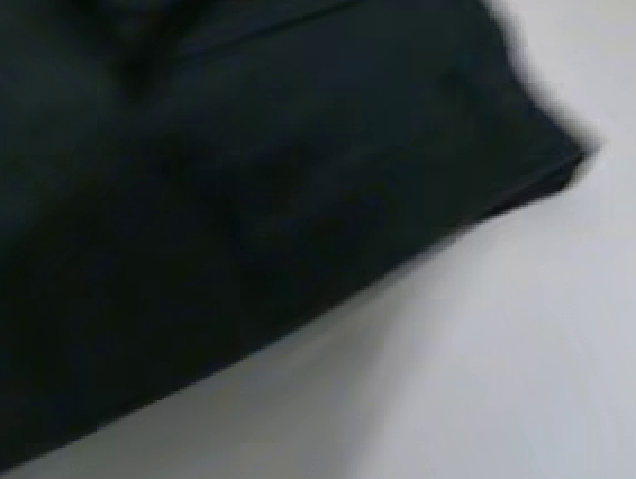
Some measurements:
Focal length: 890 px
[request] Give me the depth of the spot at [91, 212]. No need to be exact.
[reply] 24 centimeters
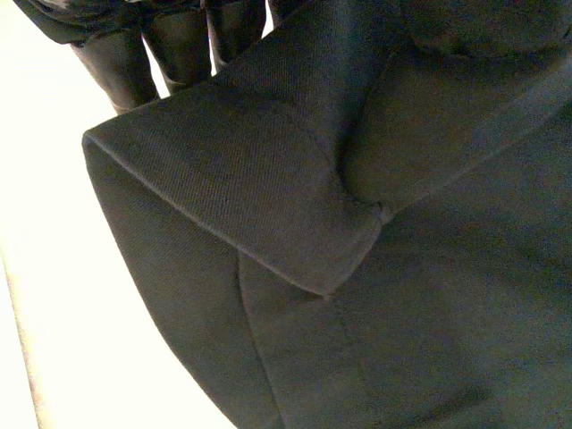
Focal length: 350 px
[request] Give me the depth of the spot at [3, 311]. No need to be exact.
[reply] 54 centimeters
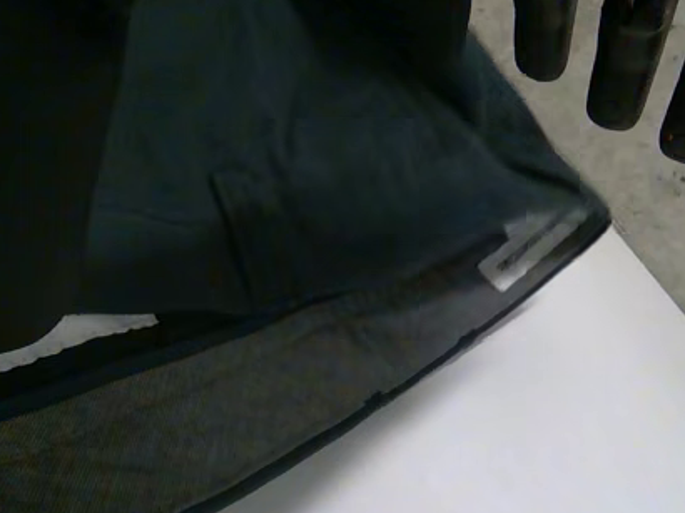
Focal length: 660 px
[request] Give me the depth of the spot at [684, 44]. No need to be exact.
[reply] 57 centimeters
